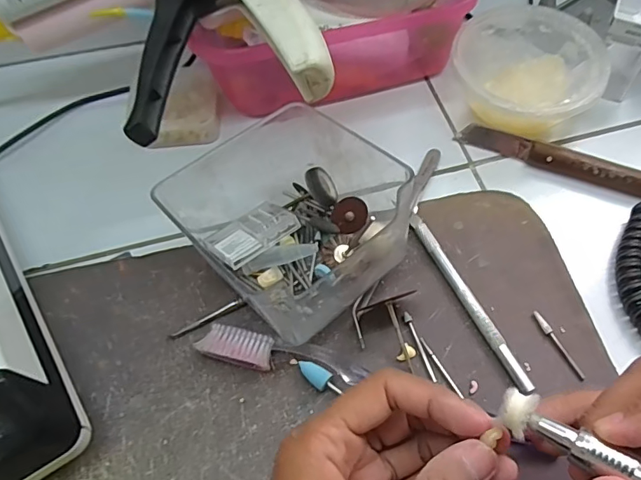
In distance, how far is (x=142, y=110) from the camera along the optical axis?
0.26 m

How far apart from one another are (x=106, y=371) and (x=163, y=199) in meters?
0.10

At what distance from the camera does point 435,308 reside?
263 mm

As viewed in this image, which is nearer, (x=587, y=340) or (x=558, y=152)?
(x=587, y=340)

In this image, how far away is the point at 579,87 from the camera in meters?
0.29

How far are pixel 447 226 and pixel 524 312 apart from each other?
0.233 ft

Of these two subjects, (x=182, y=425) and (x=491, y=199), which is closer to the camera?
(x=182, y=425)

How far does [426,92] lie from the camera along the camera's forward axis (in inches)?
14.12

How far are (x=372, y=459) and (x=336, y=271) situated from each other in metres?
0.10

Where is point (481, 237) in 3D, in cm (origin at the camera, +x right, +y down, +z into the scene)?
(10.1, -0.1, 28.4)

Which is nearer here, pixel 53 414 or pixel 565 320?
pixel 53 414

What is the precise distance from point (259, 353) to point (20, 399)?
98 millimetres

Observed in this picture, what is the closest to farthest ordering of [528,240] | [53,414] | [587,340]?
[53,414], [587,340], [528,240]

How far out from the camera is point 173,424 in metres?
0.25

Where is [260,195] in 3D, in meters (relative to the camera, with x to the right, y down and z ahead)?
(-0.033, -0.025, 0.291)

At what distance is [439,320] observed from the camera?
259 mm

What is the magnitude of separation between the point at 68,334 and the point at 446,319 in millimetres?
205

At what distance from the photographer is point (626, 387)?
158 millimetres

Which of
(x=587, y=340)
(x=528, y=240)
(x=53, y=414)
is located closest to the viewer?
(x=53, y=414)

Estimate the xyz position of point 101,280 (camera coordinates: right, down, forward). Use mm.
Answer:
(-122, 25, 294)

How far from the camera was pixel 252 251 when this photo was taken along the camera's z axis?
26.4cm

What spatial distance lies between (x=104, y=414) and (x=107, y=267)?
0.284 feet

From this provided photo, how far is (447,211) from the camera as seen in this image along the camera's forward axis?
11.73 inches
